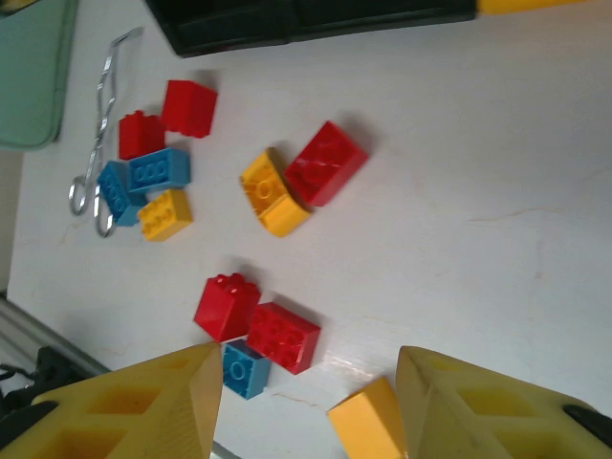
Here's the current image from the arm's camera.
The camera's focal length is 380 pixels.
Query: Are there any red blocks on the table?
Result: Yes, there are several.
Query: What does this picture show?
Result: Red, blue and yellow toy building blocks are scattered on a pale tabletop, with a metal scissor-like tool and parts of trays nearby and gripper fingers at the bottom.
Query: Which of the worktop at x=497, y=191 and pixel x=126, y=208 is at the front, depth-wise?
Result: worktop at x=497, y=191
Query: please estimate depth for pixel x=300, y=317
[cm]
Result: 27.4
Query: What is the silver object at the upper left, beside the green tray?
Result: It is a long metal scissor-like tool with finger loops.
